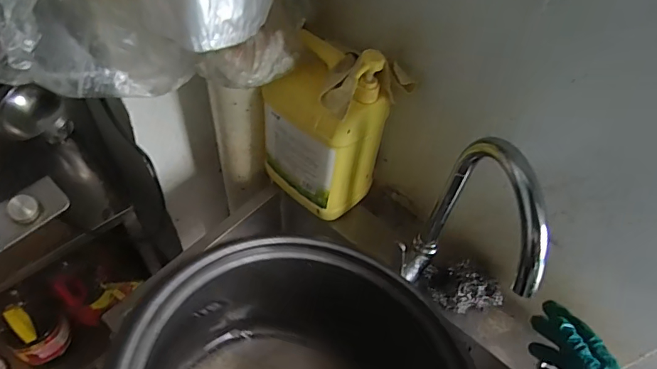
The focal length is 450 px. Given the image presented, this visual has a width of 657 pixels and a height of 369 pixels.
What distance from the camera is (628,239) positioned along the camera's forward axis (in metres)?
0.525

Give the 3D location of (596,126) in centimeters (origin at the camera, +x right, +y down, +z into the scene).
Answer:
(28.4, -6.1, 48.9)

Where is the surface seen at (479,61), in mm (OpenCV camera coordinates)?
(178, -145, 542)

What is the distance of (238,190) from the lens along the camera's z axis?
2.916ft

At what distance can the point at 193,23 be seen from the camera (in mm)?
411

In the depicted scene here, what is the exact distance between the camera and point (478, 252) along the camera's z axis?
69.6 centimetres

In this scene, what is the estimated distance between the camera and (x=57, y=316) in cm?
86.9

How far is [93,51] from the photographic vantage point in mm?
590

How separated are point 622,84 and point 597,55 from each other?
0.037 metres

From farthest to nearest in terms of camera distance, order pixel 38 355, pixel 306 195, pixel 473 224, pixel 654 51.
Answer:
pixel 38 355, pixel 306 195, pixel 473 224, pixel 654 51

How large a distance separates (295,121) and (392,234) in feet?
0.971

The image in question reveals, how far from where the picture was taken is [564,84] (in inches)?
19.27

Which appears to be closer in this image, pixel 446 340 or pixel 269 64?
pixel 446 340

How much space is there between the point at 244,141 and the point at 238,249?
12.56 inches

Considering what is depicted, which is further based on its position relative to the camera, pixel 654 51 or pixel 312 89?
pixel 312 89

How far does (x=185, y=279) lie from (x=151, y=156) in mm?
433

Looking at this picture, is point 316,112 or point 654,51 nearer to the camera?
point 654,51

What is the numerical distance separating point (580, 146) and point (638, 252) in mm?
140

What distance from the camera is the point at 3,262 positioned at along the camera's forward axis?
62.8cm

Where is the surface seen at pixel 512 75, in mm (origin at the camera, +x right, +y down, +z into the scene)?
(211, -125, 528)

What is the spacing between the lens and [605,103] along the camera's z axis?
47.0 centimetres

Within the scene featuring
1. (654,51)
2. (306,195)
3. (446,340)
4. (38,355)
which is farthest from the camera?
(38,355)

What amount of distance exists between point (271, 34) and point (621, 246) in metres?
0.498
